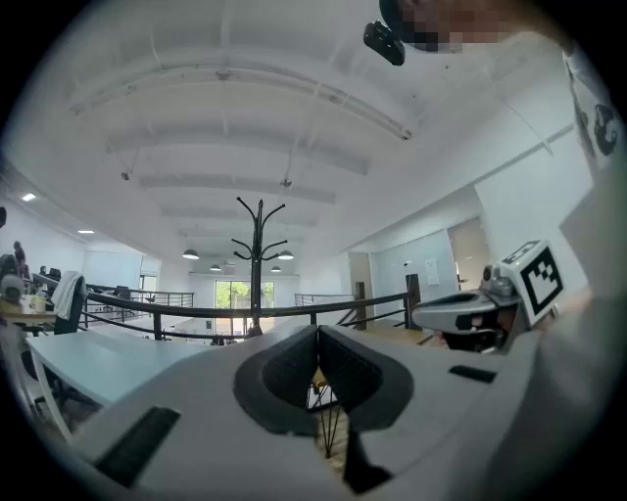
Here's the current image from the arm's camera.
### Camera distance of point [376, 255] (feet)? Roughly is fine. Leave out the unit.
16

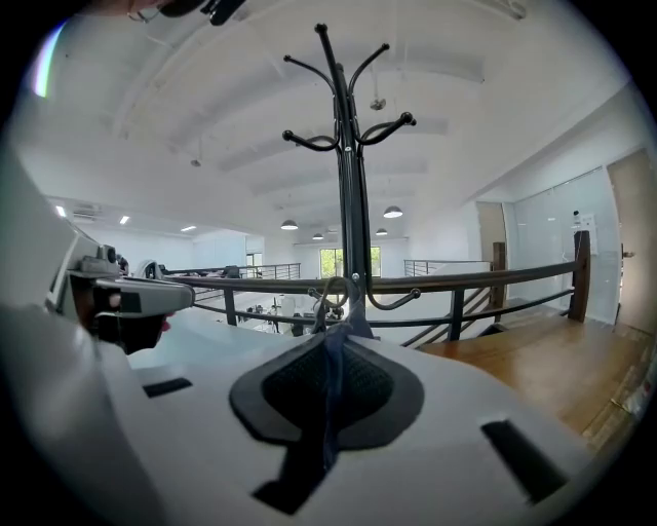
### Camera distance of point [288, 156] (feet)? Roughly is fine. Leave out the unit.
10

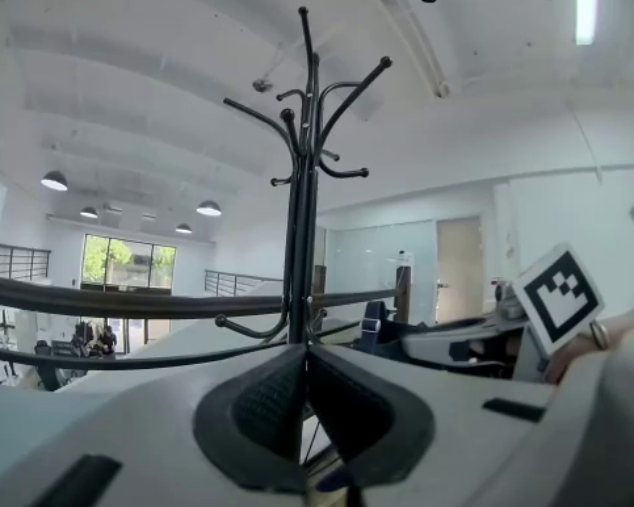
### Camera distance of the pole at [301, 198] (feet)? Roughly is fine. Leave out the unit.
1

